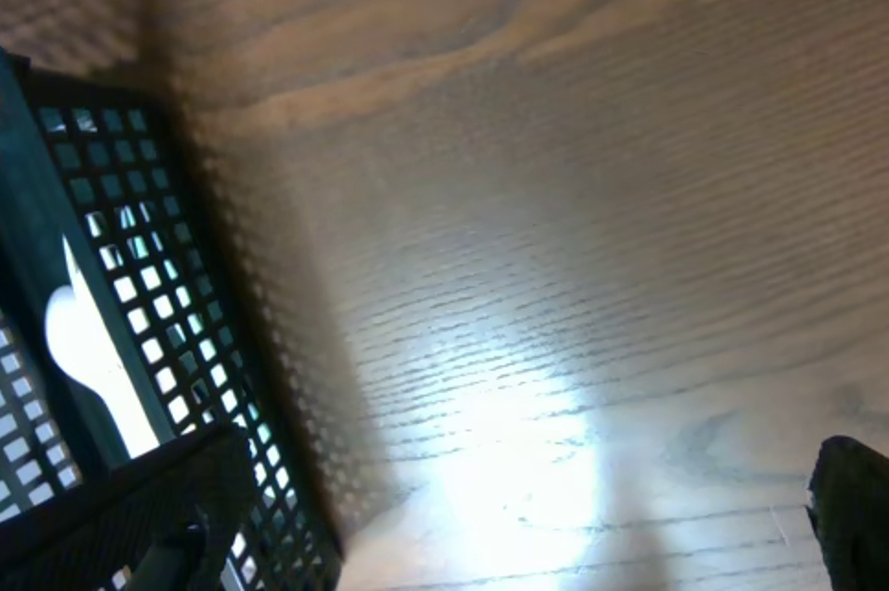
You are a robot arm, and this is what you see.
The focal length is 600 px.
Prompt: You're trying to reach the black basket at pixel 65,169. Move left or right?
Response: left

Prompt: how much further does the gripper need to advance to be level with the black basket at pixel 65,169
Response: around 115 mm

